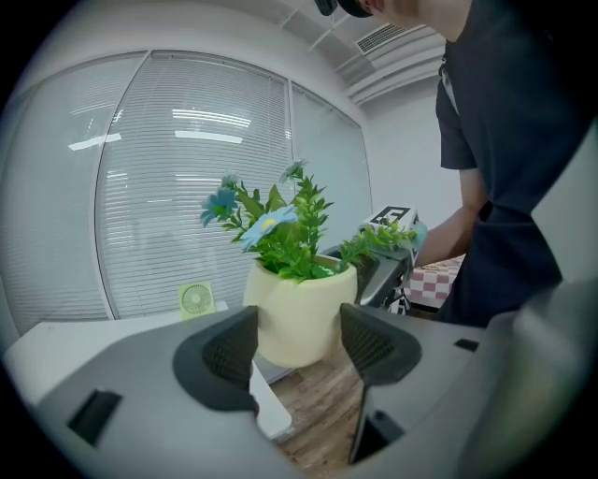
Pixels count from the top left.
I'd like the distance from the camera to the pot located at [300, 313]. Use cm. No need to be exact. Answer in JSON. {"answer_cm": 8}
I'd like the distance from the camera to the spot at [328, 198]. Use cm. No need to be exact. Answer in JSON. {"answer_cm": 86}
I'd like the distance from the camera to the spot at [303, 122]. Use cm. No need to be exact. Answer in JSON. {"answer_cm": 74}
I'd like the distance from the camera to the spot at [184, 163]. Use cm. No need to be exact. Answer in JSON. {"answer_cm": 43}
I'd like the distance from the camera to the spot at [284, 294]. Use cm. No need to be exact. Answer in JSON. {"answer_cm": 8}
